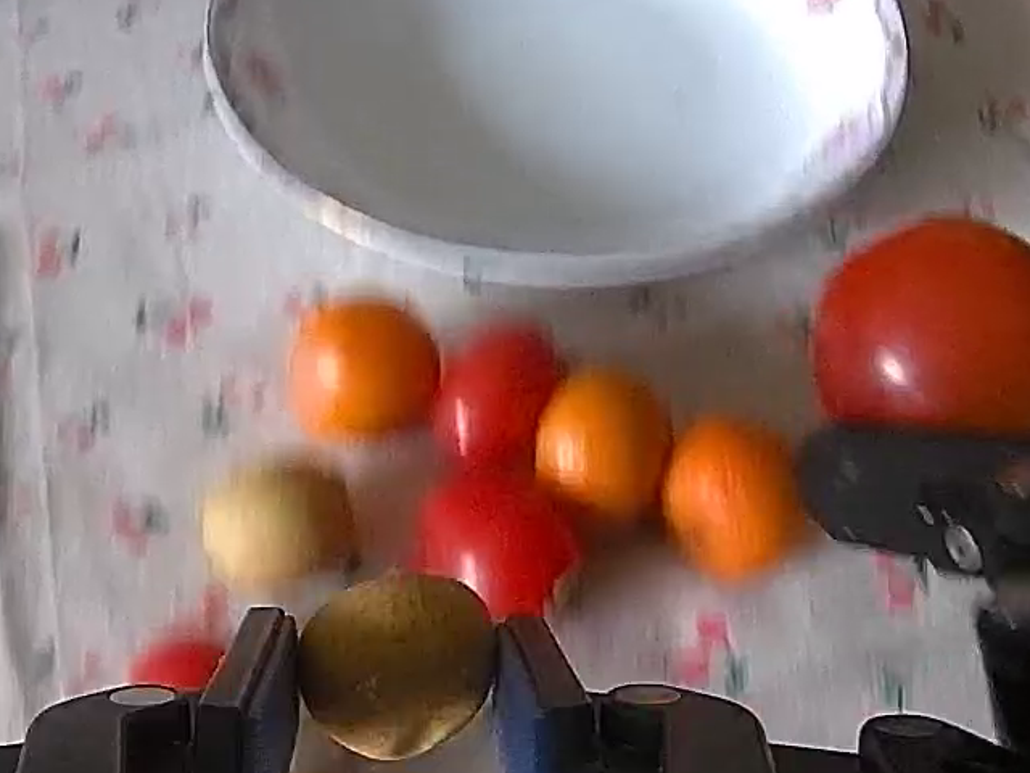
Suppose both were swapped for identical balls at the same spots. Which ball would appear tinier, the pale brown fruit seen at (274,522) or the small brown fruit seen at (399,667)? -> the pale brown fruit
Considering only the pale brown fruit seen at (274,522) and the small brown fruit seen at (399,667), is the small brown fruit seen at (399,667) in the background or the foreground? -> the foreground
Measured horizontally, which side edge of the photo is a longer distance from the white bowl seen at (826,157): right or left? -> left
